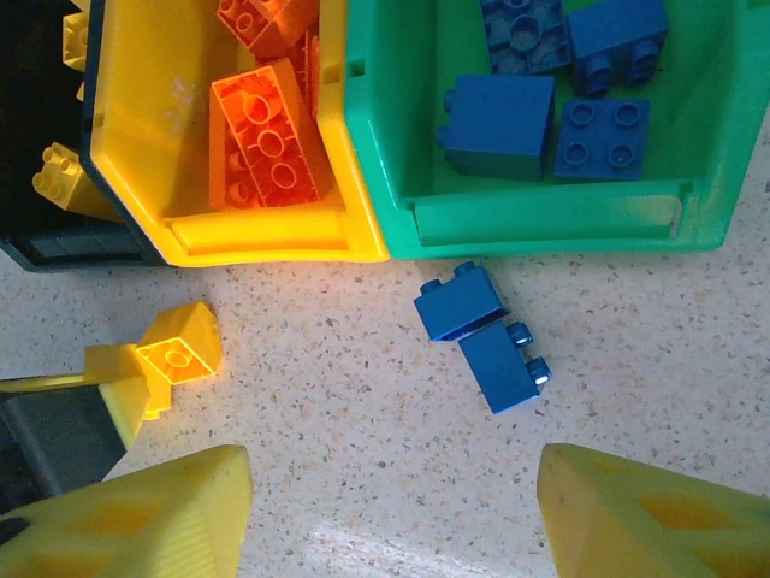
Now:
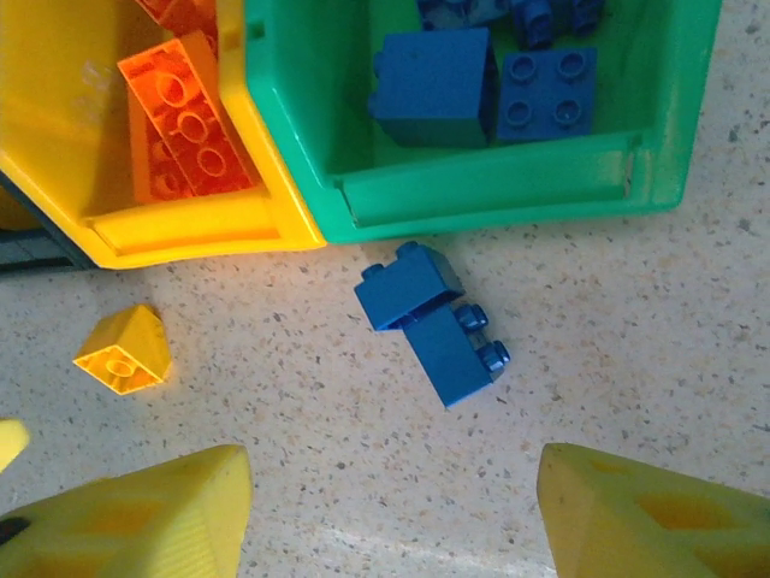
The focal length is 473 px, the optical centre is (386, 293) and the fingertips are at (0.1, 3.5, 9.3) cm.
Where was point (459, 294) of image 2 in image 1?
[506, 312]
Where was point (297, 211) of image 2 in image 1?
[369, 227]
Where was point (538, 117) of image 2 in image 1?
[593, 158]
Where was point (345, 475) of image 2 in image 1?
[385, 473]
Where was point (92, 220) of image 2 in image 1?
[170, 221]
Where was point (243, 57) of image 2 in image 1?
[342, 90]
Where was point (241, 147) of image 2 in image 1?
[321, 166]
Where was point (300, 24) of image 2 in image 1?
[389, 64]
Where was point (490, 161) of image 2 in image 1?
[549, 196]
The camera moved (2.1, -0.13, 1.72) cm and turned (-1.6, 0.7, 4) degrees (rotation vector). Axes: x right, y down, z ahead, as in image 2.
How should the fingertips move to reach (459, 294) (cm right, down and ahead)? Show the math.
Match in image 1: (506, 312)
Lens distortion: small
Corrected for the turn = (506, 312) rotated by (1.6, -0.7, -4) degrees = (500, 291)
Parallax in x = 500 - 459 = 41 px
Pixels from centre = 500 - 386 = 114 px
Depth = (focal length · move right - pixels from centre · move ahead) / parallax = (473 · 2.1 - 114 · 1.72) / 41 = (993.3 - 196.08) / 41 = 797.22 / 41 = 19.4 cm
Right of the camera = (x - centre x) · depth / focal length = (459 - 386) · 19.4 / 473 = 3.0 cm
Down from the camera = (y - centre y) · depth / focal length = (294 - 293) · 19.4 / 473 = 0.0 cm
Offset = (right, down, depth) - fingertips = (3.0, 0.0, 19.4) - (0.1, 3.5, 9.3) = (2.9, -3.5, 10.1) cm
Would the fingertips close on that exact spot? no
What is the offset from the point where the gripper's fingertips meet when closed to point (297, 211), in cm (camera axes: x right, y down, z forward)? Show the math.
Match in image 1: (369, 227)
Lens distortion: small
Corrected for the turn = (369, 227) rotated by (1.6, -0.7, -4) degrees = (358, 215)
Parallax in x = 358 - 297 = 61 px
Pixels from centre = 358 - 386 = -28 px
Depth = (focal length · move right - pixels from centre · move ahead) / parallax = (473 · 2.1 - (-28) · 1.72) / 61 = (993.3 - (-48.16)) / 61 = 1041.46 / 61 = 17.1 cm
Right of the camera = (x - centre x) · depth / focal length = (297 - 386) · 17.1 / 473 = -3.2 cm
Down from the camera = (y - centre y) · depth / focal length = (211 - 293) · 17.1 / 473 = -3.0 cm
Offset = (right, down, depth) - fingertips = (-3.2, -3.0, 17.1) - (0.1, 3.5, 9.3) = (-3.3, -6.5, 7.8) cm
Would the fingertips close on that exact spot? no
